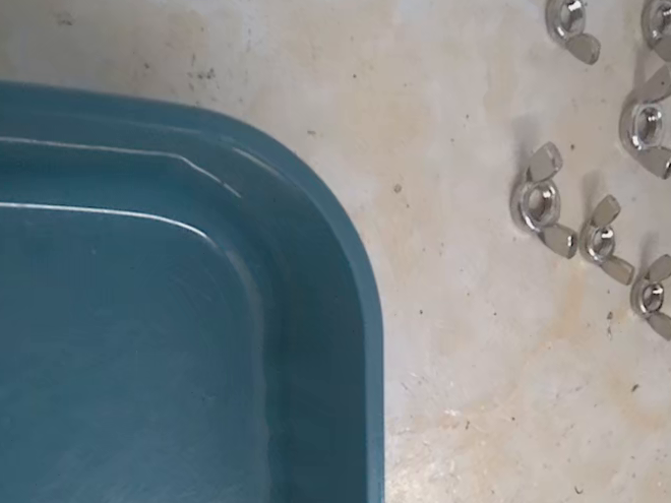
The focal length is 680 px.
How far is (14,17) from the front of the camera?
203 mm

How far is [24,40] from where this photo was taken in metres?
0.204

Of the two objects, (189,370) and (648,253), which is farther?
(648,253)

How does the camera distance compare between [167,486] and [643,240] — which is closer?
[167,486]

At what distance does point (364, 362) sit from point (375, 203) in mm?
76

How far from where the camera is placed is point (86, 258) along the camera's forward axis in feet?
0.678

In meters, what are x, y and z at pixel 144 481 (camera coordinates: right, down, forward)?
(-0.060, 0.069, 0.211)

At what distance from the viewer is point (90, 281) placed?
0.207 meters

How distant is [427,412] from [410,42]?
0.123 m

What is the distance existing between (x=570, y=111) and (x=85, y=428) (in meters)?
0.209

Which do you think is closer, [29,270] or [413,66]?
[29,270]

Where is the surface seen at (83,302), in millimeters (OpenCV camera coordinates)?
(-73, 16, 206)

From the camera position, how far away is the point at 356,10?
242mm

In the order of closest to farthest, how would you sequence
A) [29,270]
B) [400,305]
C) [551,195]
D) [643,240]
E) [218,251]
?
[29,270] < [218,251] < [400,305] < [551,195] < [643,240]

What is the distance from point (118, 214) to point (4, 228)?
30mm

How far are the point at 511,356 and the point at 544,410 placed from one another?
0.029 metres

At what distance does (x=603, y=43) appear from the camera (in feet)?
0.930

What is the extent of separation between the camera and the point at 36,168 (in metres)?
0.199

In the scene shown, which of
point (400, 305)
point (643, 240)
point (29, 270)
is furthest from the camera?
point (643, 240)

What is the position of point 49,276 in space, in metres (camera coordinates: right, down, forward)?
(-0.081, 0.009, 0.203)

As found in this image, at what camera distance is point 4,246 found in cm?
19.9

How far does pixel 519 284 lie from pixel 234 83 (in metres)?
0.127

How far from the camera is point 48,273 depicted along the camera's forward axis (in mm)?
203
